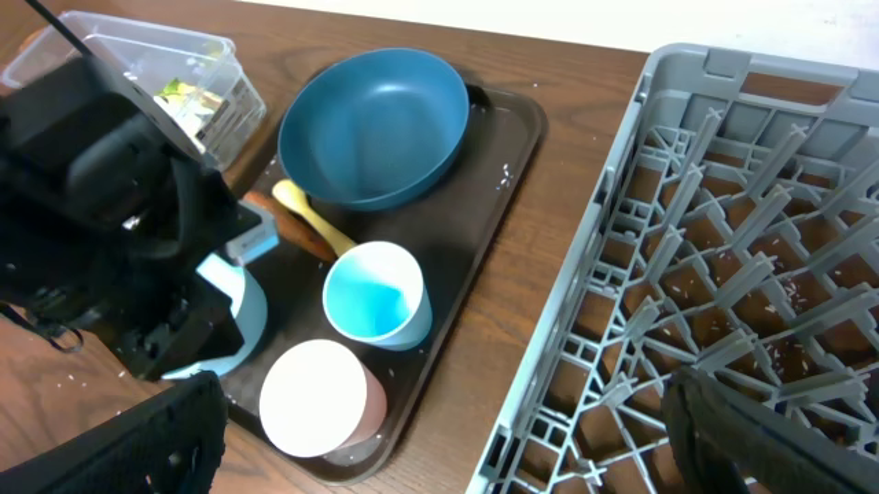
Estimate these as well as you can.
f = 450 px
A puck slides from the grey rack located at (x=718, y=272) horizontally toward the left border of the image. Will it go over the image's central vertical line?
Yes
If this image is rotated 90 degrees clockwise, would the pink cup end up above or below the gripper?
Above
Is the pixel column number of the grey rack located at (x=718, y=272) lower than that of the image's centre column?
No
